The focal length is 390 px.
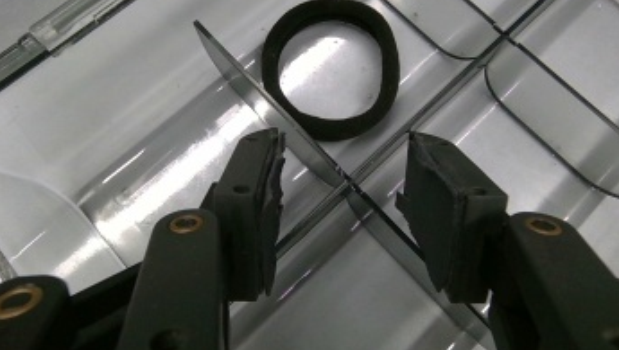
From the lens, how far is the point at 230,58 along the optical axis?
10.2cm

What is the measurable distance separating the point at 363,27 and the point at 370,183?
53 millimetres

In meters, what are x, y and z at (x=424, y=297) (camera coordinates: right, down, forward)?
(0.033, 0.035, 0.112)

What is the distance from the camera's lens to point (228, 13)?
0.432 feet

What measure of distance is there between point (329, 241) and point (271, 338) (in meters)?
0.031

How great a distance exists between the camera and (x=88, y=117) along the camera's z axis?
0.124m

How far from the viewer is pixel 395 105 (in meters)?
0.124

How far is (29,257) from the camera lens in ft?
0.376

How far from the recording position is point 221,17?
0.131m

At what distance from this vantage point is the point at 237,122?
123 mm

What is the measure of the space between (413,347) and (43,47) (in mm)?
116

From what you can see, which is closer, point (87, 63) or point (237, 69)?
point (237, 69)

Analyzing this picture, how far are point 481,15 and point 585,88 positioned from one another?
0.042 meters

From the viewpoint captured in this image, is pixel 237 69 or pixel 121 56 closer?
pixel 237 69

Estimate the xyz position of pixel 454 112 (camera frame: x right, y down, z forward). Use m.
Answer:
(0.047, -0.020, 0.124)

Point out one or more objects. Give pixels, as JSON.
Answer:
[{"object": "black ring", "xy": [329, 69]}]

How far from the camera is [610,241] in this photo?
116 mm
